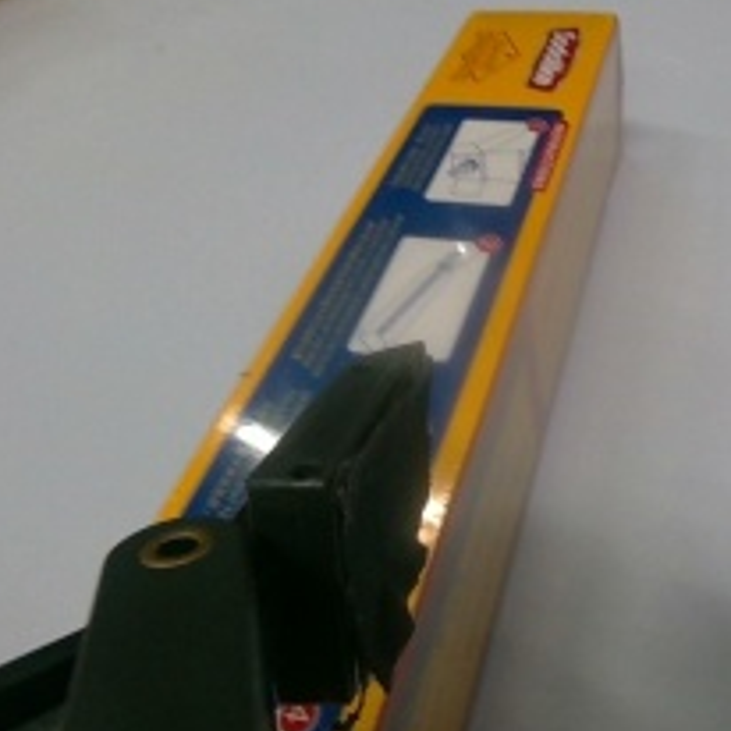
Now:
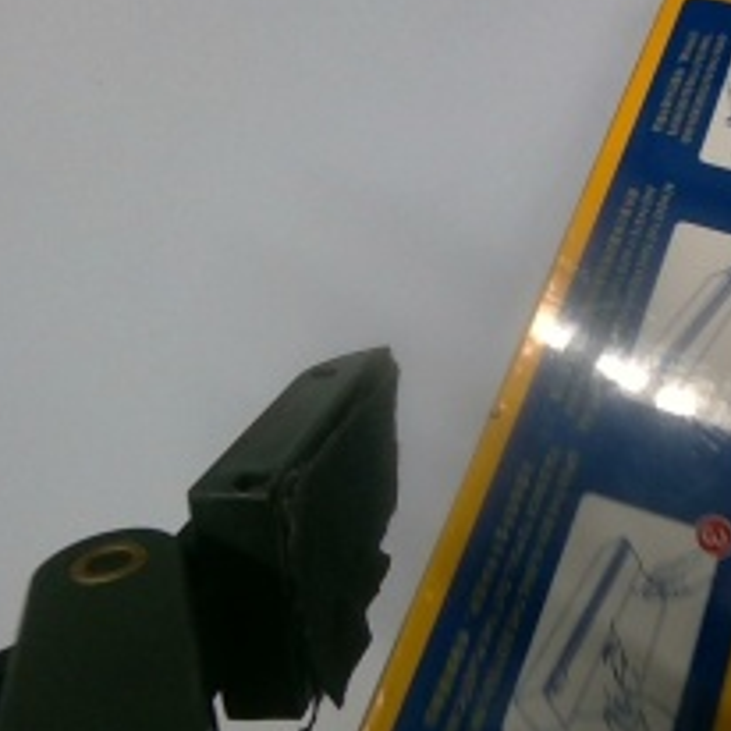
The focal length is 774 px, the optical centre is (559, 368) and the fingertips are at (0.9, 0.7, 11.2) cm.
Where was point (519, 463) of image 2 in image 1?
[262, 403]
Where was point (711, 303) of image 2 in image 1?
[425, 283]
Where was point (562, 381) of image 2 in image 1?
[303, 346]
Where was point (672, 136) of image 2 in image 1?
[406, 187]
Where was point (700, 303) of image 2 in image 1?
[417, 284]
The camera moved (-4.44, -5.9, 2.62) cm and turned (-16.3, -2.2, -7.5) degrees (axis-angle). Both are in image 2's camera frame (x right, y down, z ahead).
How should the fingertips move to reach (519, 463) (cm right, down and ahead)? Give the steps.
In image 1: (262, 403)
Lens distortion: small
Corrected for the turn = (262, 403) rotated by (16.3, 2.2, 7.5) degrees = (299, 142)
Parallax in y = 142 - 463 = -321 px
Pixels from centre = 142 - 368 = -226 px
Depth = (focal length * move down - pixels from centre * move ahead) / parallax = (774 * (-5.9) - (-226) * 2.62) / (-321) = (-4566.6 - (-592.12)) / (-321) = -3974.48 / (-321) = 12.4 cm
Right of the camera = (x - centre x) * depth / focal length = (519 - 559) * 12.4 / 774 = -0.6 cm
Down from the camera = (y - centre y) * depth / focal length = (463 - 368) * 12.4 / 774 = 1.5 cm
Offset = (right, down, depth) - fingertips = (-0.6, 1.5, 12.4) - (0.9, 0.7, 11.2) = (-1.5, 0.8, 1.2) cm
Would the fingertips close on that exact spot? maybe
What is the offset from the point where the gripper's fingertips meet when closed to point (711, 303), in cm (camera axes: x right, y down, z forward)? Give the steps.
In image 1: (425, 283)
Lens distortion: small
Corrected for the turn = (425, 283) rotated by (16.3, 2.2, 7.5) degrees = (474, 31)
Parallax in y = 31 - 303 = -272 px
Pixels from centre = 31 - 368 = -337 px
Depth = (focal length * move down - pixels from centre * move ahead) / parallax = (774 * (-5.9) - (-337) * 2.62) / (-272) = (-4566.6 - (-882.94)) / (-272) = -3683.66 / (-272) = 13.5 cm
Right of the camera = (x - centre x) * depth / focal length = (711 - 559) * 13.5 / 774 = 2.7 cm
Down from the camera = (y - centre y) * depth / focal length = (303 - 368) * 13.5 / 774 = -1.1 cm
Offset = (right, down, depth) - fingertips = (2.7, -1.1, 13.5) - (0.9, 0.7, 11.2) = (1.8, -1.8, 2.3) cm
Would the fingertips close on that exact spot? no
